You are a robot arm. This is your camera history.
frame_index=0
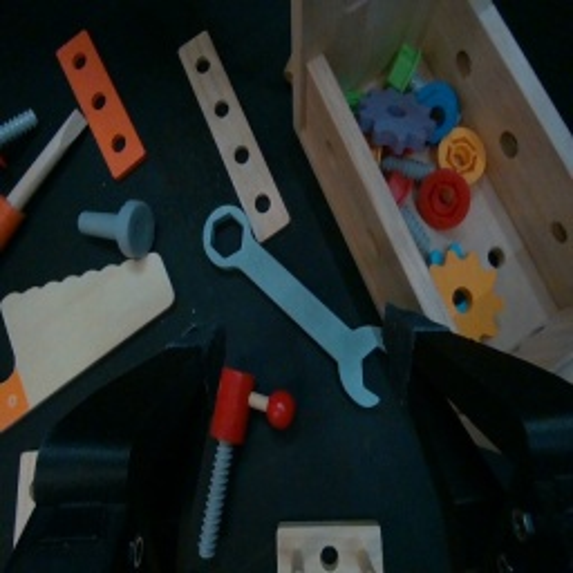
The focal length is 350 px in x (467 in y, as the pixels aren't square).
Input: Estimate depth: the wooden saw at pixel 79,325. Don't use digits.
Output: Two hundred fifty-eight millimetres
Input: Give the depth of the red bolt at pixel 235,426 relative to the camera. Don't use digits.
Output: Two hundred twenty-four millimetres
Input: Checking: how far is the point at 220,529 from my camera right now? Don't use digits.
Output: Two hundred thirty-four millimetres
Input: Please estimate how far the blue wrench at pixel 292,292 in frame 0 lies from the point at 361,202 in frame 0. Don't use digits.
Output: Seventy-two millimetres
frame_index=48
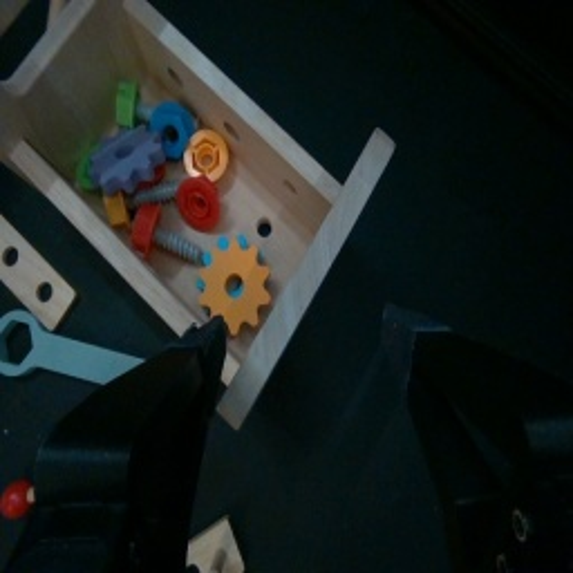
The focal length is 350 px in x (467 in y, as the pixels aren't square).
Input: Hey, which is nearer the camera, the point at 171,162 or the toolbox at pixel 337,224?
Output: The toolbox at pixel 337,224
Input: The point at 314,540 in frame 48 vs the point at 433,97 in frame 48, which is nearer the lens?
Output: The point at 314,540 in frame 48
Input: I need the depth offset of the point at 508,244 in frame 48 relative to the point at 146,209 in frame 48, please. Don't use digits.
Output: Thirty-nine millimetres
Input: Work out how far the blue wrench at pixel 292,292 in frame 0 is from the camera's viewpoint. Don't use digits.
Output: Two hundred fifty-five millimetres
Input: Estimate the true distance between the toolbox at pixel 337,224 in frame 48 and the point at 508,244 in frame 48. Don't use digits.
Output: One hundred ninety-three millimetres
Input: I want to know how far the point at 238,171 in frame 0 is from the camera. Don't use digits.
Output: Two hundred seventy-four millimetres
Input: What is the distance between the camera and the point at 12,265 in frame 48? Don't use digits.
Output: Two hundred seventy-three millimetres
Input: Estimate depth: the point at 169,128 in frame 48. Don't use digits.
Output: Two hundred sixty-four millimetres
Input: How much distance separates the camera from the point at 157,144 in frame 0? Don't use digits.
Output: Two hundred eighty-two millimetres
